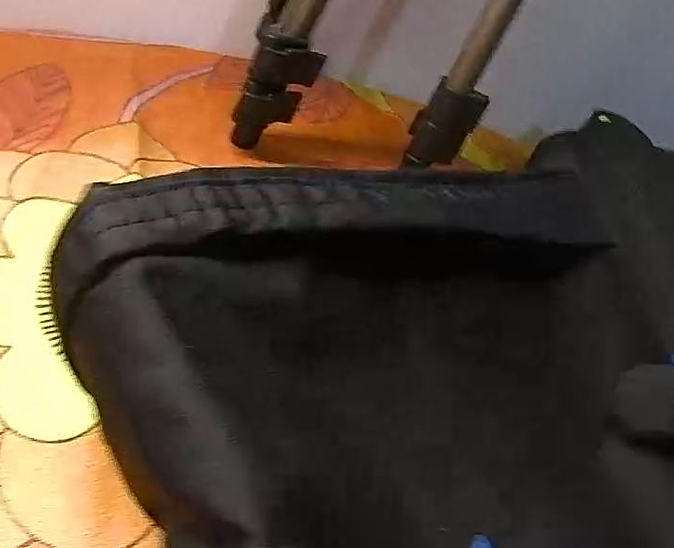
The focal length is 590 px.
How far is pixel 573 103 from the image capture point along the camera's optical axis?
0.377 m

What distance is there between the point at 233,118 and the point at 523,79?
20.5cm

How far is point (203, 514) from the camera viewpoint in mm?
85

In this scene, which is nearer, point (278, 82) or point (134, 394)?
point (134, 394)

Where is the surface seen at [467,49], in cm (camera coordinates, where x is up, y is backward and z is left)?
(9.7, -23.1, -5.4)

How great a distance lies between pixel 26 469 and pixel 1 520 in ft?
0.047

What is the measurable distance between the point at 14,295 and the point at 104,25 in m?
0.173

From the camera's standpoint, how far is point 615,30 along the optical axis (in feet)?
1.098

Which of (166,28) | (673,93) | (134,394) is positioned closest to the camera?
(134,394)

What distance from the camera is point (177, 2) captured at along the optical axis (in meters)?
0.262

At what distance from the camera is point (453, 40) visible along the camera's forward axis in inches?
12.72

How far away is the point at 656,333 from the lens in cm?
19.3

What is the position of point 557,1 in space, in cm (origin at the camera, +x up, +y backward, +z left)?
(17.4, -31.3, -13.1)

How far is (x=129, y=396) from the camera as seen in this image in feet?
0.298

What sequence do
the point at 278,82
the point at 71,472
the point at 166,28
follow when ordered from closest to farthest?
1. the point at 71,472
2. the point at 278,82
3. the point at 166,28

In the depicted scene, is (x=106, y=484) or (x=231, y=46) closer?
(x=106, y=484)

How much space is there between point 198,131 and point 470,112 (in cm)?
11.8

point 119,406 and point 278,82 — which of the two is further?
point 278,82

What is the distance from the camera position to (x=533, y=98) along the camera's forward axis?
0.367m

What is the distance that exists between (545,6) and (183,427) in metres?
0.332

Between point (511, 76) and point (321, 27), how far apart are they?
5.12 inches

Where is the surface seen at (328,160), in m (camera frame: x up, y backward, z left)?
(0.051, -0.256, 0.004)

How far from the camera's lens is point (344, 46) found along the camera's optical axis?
31.1cm
